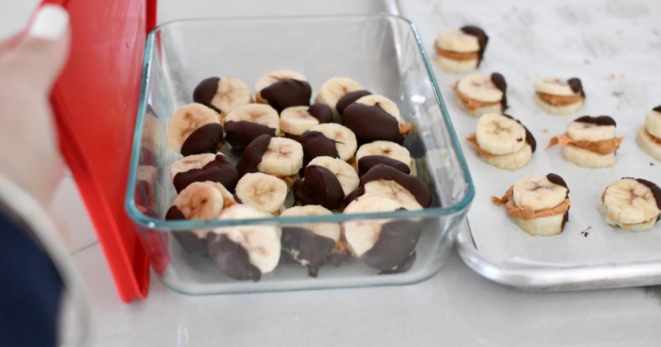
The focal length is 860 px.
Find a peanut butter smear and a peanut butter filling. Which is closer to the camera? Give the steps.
Peanut butter smear: at (587, 144), depth ≈ 48.4 cm
Peanut butter filling: at (528, 209), depth ≈ 43.0 cm
Comparison: 43.0 < 48.4
Closer to the camera: peanut butter filling
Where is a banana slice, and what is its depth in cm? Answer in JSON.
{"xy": [381, 235], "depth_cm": 37.7}
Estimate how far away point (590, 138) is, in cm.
48.3
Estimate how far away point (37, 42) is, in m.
0.315
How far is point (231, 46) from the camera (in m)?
0.519
